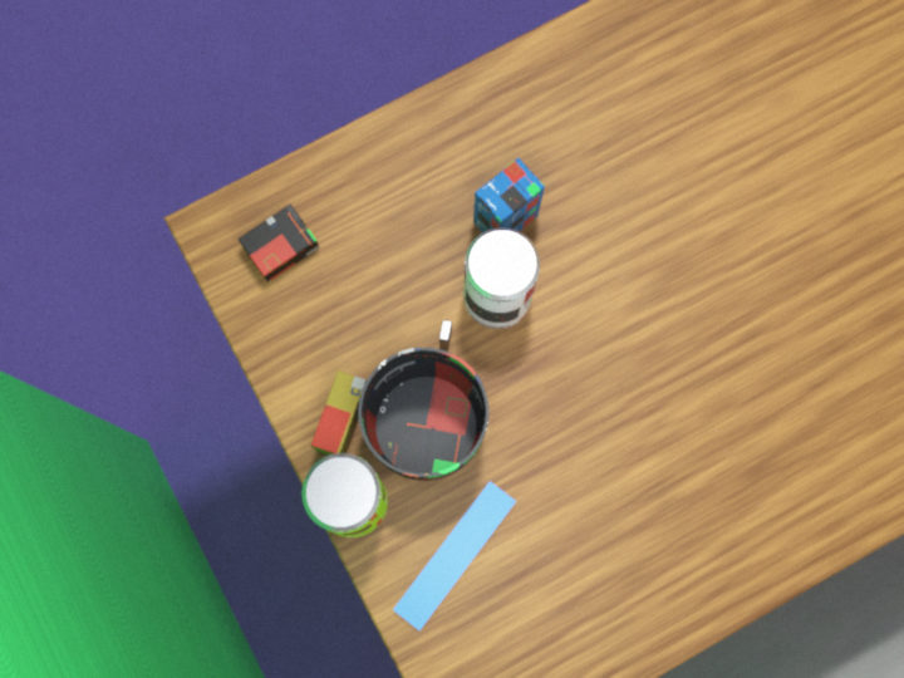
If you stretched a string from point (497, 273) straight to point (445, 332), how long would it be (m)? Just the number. 0.09
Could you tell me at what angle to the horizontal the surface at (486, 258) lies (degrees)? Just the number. 0
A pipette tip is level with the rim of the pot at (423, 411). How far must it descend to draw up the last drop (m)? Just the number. 0.10
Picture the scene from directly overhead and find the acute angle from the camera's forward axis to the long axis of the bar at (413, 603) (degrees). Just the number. 37
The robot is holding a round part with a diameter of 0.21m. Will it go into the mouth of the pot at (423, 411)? no
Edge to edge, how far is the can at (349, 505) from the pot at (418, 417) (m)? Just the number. 0.01
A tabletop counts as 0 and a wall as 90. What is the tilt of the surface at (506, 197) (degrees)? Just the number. 0
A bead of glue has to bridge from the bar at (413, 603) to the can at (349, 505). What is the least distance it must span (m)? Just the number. 0.06
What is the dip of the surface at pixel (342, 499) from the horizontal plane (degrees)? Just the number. 0
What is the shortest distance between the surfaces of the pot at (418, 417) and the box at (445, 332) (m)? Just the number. 0.02
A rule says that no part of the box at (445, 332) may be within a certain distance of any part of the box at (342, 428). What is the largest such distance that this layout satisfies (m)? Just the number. 0.08
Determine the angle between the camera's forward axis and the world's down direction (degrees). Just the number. 12
